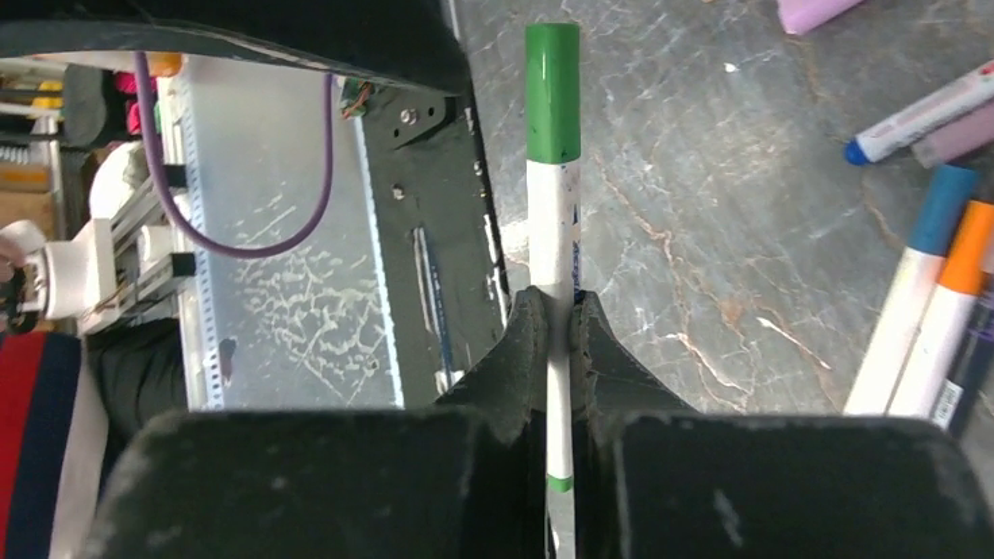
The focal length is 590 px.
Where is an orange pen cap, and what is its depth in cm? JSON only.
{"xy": [964, 278], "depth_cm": 19.1}
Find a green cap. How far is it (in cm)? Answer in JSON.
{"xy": [550, 38], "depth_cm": 12.4}
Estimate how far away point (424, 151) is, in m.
0.393
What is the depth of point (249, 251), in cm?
38.9
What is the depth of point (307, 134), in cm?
50.0
